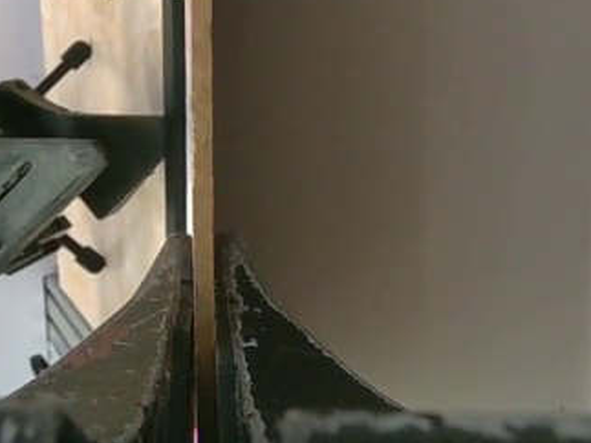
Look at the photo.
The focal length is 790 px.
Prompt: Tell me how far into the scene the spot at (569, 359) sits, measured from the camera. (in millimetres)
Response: Close to 209 millimetres.

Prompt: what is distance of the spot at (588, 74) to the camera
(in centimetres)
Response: Maybe 18.9 centimetres.

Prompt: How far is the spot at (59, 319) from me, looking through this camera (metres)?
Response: 0.788 metres or so.

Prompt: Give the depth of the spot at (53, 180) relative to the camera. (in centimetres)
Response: I'd estimate 33.9 centimetres.

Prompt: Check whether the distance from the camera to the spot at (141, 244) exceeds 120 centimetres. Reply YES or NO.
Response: NO

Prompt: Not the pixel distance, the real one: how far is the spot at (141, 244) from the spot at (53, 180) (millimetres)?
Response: They're about 186 millimetres apart.

